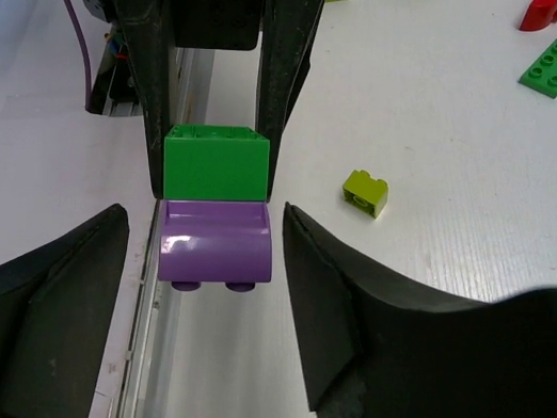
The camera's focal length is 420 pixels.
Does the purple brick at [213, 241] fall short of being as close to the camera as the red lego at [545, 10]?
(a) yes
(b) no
(b)
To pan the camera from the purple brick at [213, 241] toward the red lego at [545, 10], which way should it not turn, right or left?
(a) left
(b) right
(a)
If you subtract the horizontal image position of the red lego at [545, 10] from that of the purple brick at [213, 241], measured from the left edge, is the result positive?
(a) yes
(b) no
(b)
